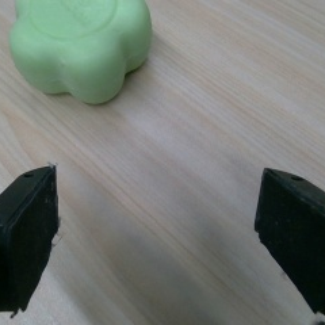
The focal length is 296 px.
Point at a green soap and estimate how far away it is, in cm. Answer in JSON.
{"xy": [81, 45], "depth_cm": 12.1}
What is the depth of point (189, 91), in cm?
15.2
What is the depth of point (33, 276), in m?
0.076
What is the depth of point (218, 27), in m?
0.165
